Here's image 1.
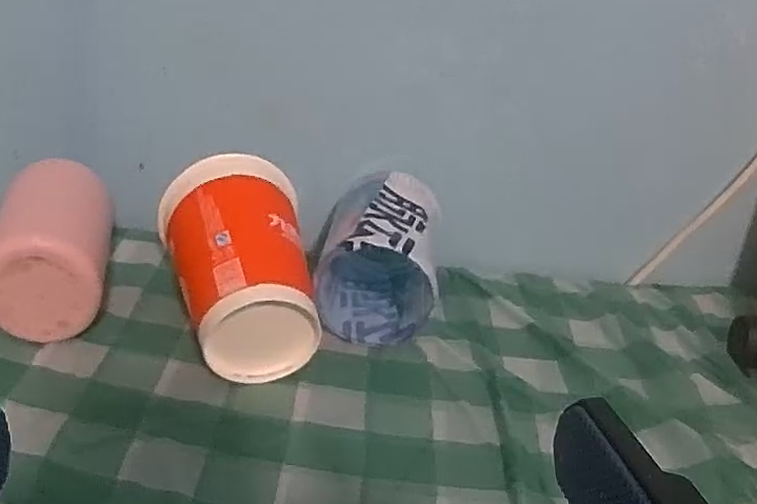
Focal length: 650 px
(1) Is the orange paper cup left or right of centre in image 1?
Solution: left
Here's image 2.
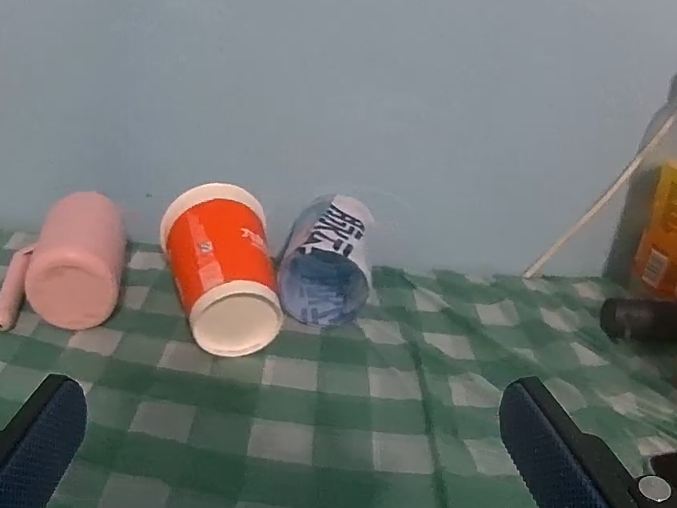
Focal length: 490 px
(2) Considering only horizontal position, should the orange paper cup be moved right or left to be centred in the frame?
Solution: right
